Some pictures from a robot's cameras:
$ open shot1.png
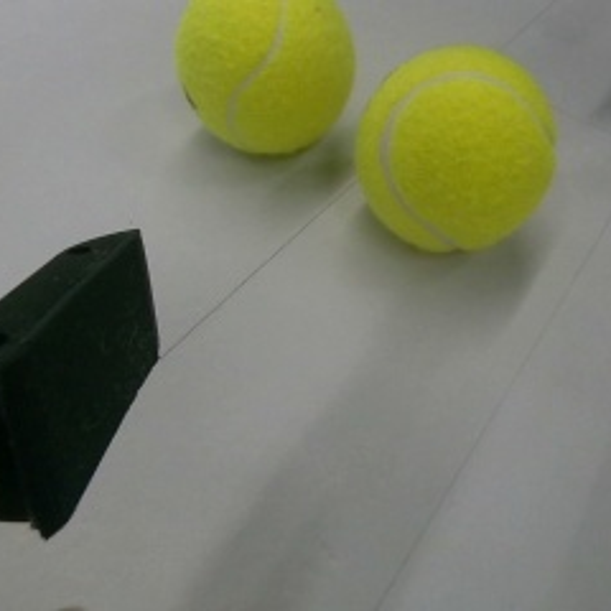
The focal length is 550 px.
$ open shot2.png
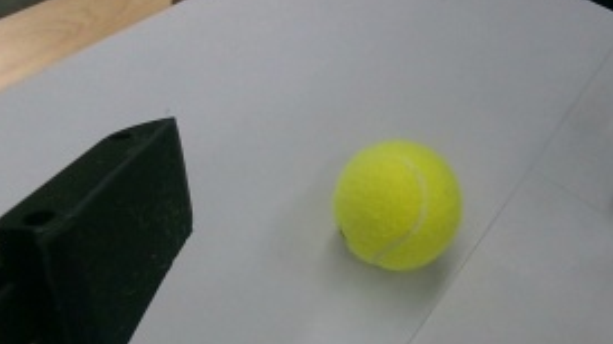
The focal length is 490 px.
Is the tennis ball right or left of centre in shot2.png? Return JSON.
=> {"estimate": "right"}
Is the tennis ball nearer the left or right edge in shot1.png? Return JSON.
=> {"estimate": "right"}
